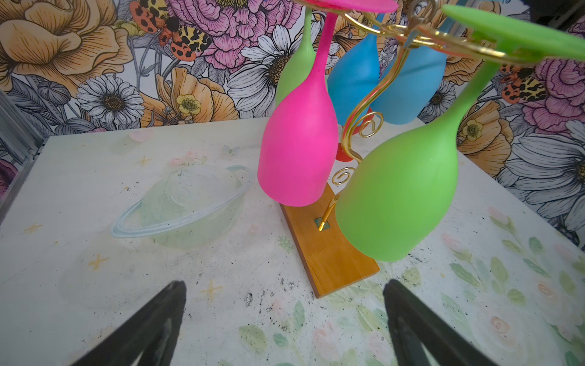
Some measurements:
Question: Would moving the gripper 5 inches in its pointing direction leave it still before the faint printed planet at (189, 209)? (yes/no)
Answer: Yes

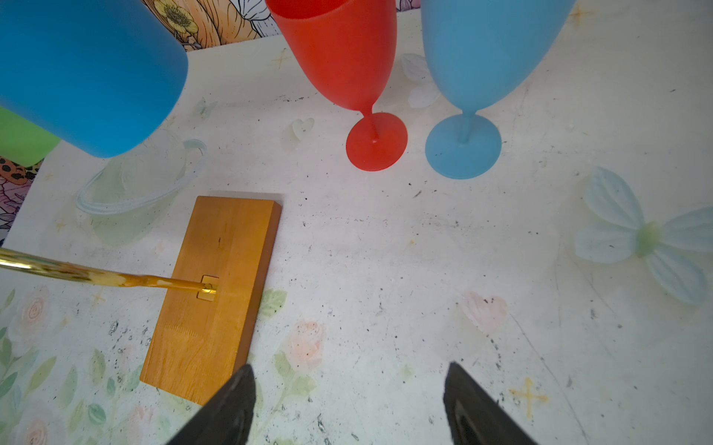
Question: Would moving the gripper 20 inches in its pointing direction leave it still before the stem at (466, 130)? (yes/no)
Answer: No

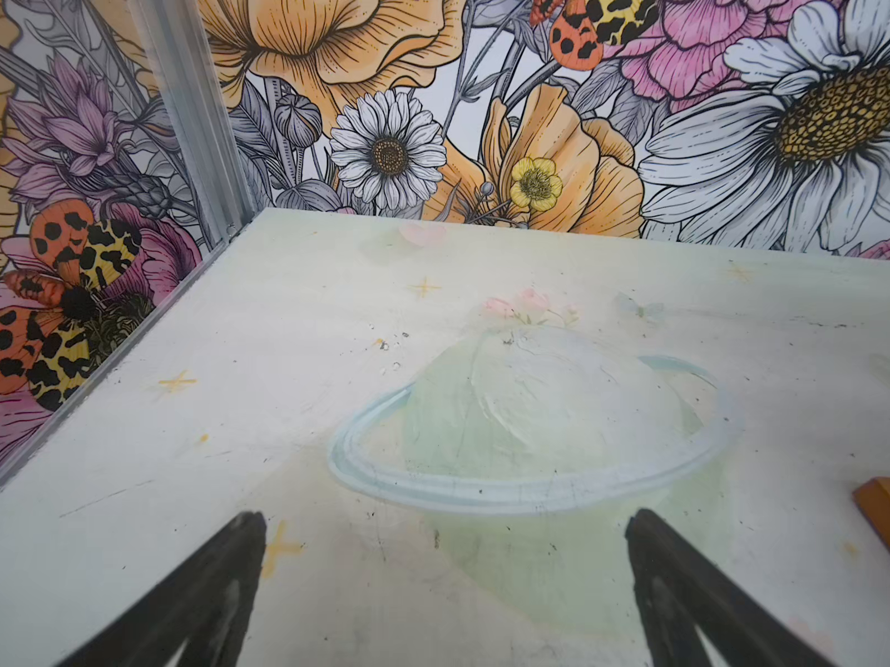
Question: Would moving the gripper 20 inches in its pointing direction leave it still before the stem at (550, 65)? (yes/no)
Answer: No

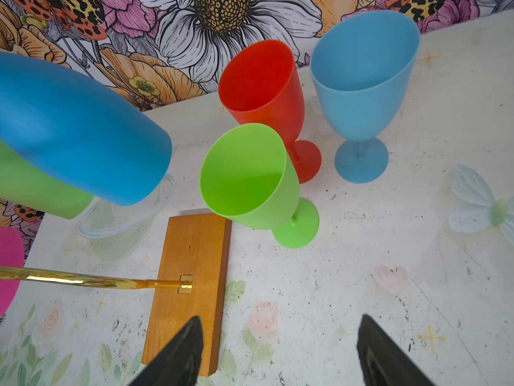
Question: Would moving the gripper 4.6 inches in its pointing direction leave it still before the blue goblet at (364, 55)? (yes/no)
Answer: Yes

